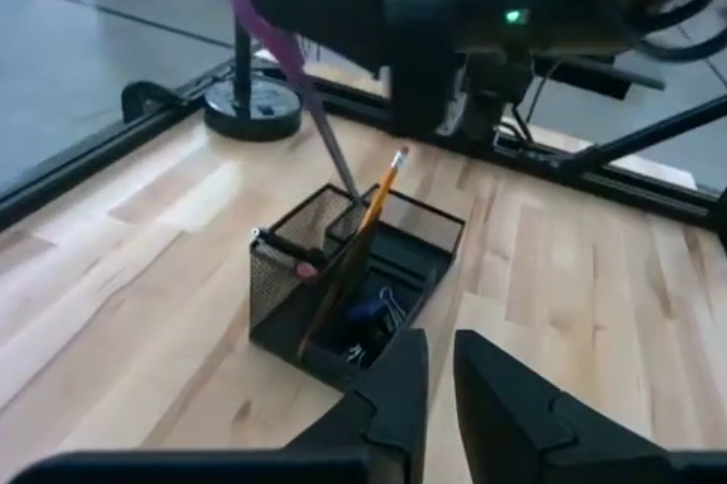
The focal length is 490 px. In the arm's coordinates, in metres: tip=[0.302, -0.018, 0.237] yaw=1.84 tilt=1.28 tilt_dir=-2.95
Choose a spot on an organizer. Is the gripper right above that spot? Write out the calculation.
Organizer: pixel (350, 291)
Going straight down, the gripper lands: below the picture
Gap right in the picture ≈ -0.005 m
Gap up in the picture ≈ 0.249 m
Picture right, in the arm's axes = (cos(yaw), sin(yaw)) = (cos(1.84), sin(1.84)) = (-0.266, 0.964)
Picture up, in the arm's axes = (-sin(yaw), cos(yaw)) = (-0.964, -0.266)
Move = gap right × picture right + gap up × picture up = -0.005 × (-0.266, 0.964) + 0.249 × (-0.964, -0.266) = (-0.239, -0.071) m
New position = tip + move = (0.302, -0.018) + (-0.239, -0.071) = (0.063, -0.089) m
Length of the move = √((-0.239)² + (-0.071)²) = 0.249 m
Lined up (within 0.02 m)? 0.249 ≥ 0.02, so no
